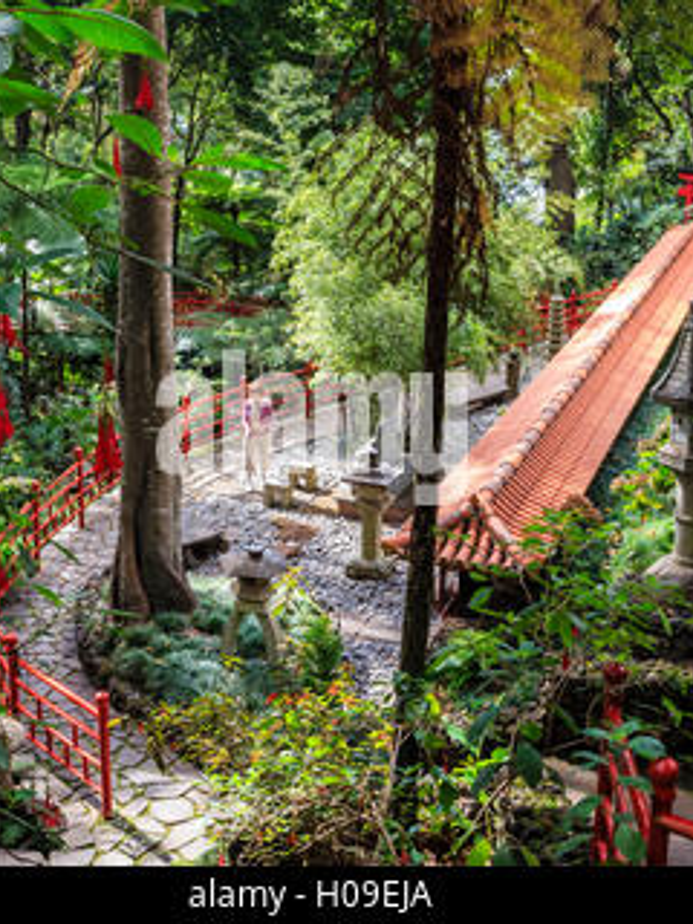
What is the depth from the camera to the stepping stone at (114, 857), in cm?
581.6
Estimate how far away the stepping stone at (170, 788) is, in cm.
670.5
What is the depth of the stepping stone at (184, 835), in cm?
606.2
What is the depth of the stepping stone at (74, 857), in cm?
580.9
